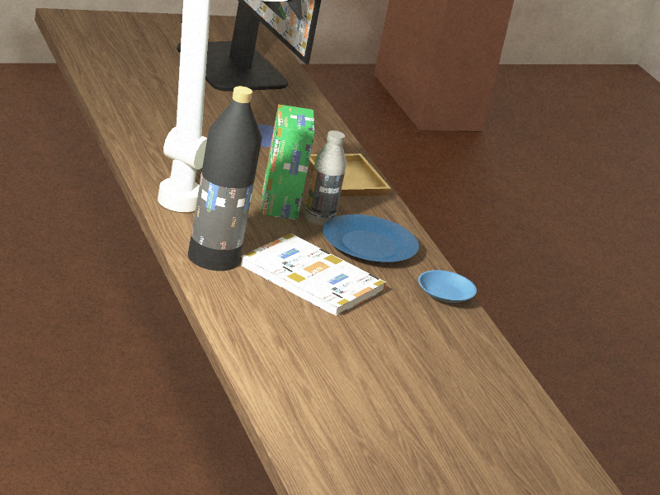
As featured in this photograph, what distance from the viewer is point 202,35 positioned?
329.7cm

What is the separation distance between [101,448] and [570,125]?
8.372ft

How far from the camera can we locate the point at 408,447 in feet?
9.66

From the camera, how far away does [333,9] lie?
636.5 cm

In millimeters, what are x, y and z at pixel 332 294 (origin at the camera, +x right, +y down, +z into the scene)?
(5, 77, 3281)

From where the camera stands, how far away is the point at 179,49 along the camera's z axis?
161.20 inches

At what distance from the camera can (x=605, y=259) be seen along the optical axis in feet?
18.27

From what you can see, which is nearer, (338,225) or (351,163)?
(338,225)

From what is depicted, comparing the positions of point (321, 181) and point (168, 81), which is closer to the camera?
point (321, 181)

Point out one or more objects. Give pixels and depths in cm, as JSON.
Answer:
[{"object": "bowl", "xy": [447, 285], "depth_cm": 340.6}, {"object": "bottle", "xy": [327, 181], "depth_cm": 348.9}]

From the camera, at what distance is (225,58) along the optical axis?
409.4 centimetres

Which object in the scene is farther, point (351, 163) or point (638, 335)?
point (638, 335)

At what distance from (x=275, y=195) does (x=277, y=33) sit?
1.644ft

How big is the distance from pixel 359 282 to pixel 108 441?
1.20 metres

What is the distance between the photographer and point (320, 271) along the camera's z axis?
3.34 metres

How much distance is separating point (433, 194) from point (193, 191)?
2326mm

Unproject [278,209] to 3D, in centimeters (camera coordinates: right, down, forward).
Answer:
(-9.1, -6.8, 351.9)

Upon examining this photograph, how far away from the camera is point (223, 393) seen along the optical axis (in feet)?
15.07
